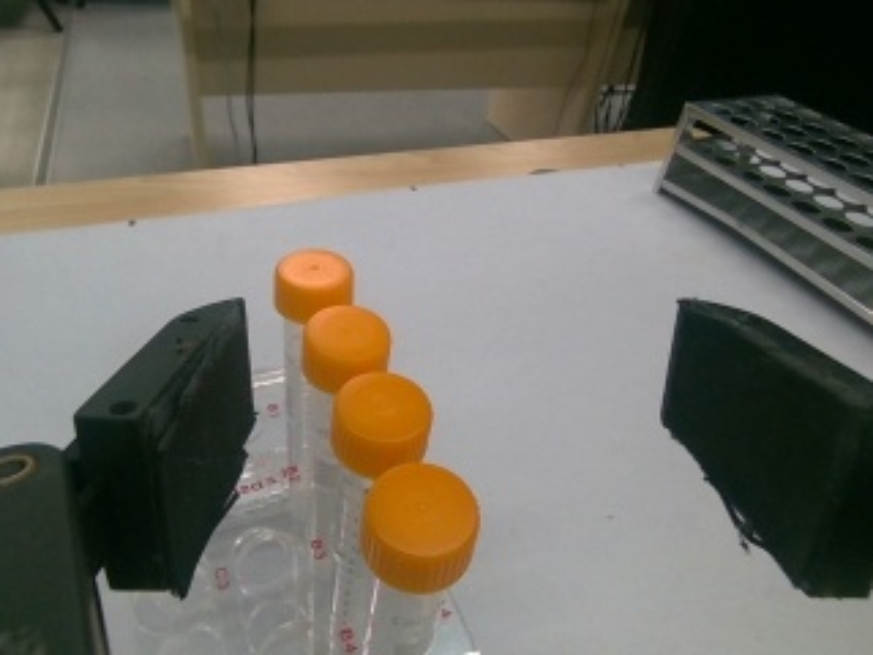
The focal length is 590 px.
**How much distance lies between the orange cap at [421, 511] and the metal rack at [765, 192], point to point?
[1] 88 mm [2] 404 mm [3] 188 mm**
2

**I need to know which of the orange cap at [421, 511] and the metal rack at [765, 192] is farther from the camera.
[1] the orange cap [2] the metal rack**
2

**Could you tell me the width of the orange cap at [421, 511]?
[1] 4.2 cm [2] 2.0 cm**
2

